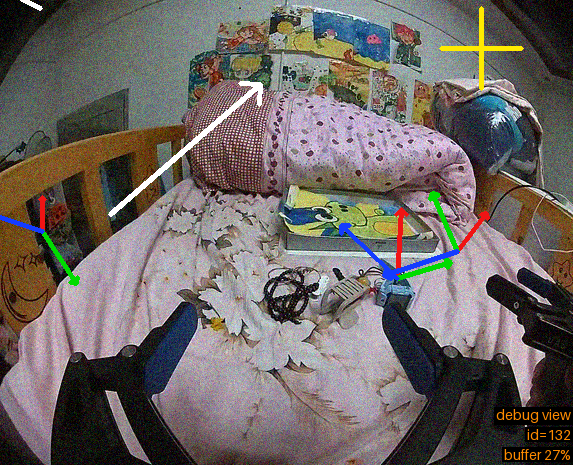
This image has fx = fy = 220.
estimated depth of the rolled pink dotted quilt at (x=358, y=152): 21 inches
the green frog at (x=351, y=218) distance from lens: 21 inches
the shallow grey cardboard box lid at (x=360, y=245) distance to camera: 16 inches
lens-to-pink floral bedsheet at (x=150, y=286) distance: 11 inches
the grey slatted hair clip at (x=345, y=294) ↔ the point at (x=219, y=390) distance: 7 inches
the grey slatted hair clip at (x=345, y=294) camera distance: 9 inches
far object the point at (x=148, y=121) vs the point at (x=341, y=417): The point at (x=148, y=121)
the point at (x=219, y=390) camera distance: 7 inches
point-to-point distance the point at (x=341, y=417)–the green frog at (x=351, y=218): 18 inches
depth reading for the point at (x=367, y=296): 12 inches
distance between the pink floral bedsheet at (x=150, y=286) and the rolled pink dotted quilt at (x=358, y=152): 22 inches
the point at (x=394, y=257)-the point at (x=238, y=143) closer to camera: The point at (x=394, y=257)
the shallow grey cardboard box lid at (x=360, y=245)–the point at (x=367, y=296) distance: 5 inches
